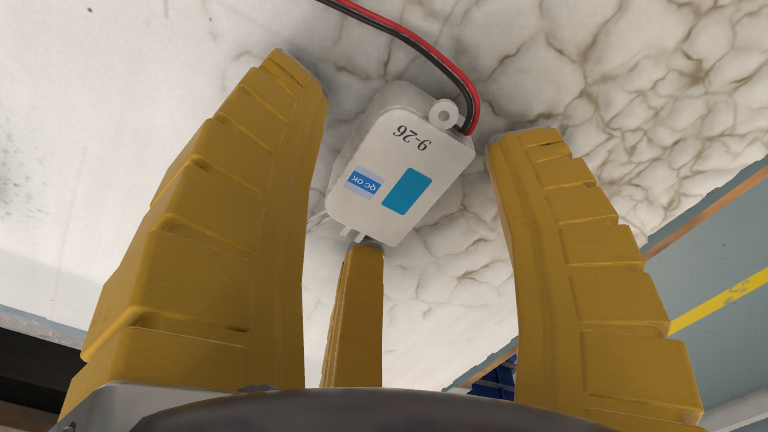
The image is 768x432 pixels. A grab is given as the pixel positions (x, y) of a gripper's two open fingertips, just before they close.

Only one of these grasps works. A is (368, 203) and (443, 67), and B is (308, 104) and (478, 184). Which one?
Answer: B

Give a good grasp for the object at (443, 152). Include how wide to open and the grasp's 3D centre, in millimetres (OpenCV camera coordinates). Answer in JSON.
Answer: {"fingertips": [[323, 110], [472, 173]], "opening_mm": 56, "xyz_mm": [6, -25, 133]}

